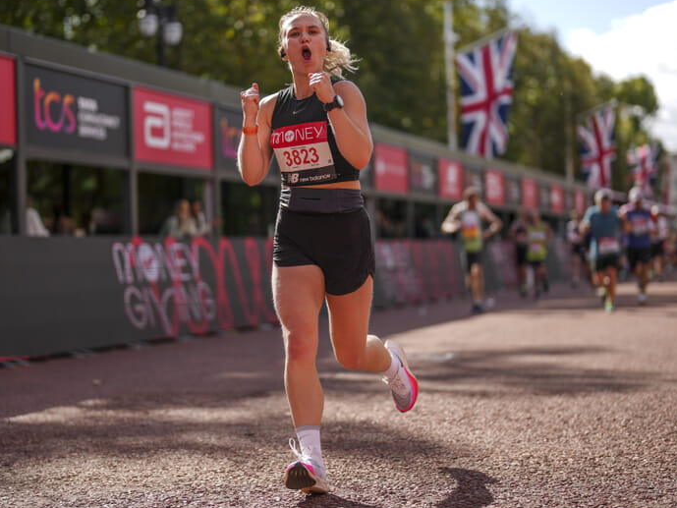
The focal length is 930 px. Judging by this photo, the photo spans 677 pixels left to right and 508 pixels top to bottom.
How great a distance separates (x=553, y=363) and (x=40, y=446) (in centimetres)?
503

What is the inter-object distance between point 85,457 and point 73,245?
20.5 feet

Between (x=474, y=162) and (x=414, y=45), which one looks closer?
(x=474, y=162)

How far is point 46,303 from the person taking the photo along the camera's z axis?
10.3 metres

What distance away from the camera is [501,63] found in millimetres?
26307

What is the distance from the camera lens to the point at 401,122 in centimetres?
4128

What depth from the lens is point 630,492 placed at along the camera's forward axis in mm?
3862

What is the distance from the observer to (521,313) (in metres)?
16.0

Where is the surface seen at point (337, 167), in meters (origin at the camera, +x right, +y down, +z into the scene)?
(0.00, -0.39, 4.13)

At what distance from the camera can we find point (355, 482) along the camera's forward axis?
165 inches

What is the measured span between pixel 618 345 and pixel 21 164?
7.27 metres

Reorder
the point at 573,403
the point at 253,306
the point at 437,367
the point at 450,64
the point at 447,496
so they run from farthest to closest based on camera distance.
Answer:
the point at 450,64 → the point at 253,306 → the point at 437,367 → the point at 573,403 → the point at 447,496

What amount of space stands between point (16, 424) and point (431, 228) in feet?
66.2

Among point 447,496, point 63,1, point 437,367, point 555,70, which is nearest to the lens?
point 447,496

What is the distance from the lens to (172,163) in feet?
46.3

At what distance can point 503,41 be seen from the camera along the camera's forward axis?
2619cm

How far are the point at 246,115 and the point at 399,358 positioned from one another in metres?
1.62

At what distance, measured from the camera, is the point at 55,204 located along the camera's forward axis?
20176 millimetres

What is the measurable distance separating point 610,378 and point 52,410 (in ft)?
14.3

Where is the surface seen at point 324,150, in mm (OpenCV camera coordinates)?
(-61, -459, 4125)

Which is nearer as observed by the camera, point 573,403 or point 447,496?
point 447,496

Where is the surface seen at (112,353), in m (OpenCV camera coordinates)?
(-2.68, 1.18, 10.98)

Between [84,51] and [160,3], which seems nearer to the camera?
[84,51]
